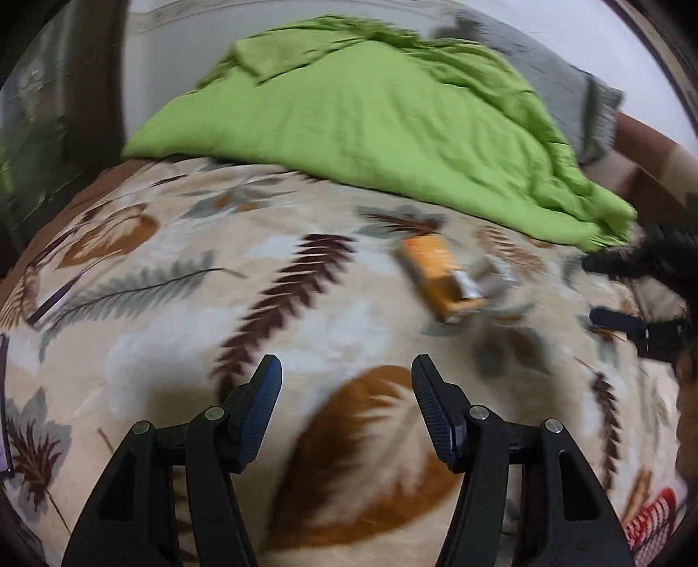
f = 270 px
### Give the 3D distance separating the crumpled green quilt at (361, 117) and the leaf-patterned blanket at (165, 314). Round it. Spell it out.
forty-four centimetres

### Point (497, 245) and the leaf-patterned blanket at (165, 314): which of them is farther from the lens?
point (497, 245)

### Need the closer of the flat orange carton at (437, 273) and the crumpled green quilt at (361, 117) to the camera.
the flat orange carton

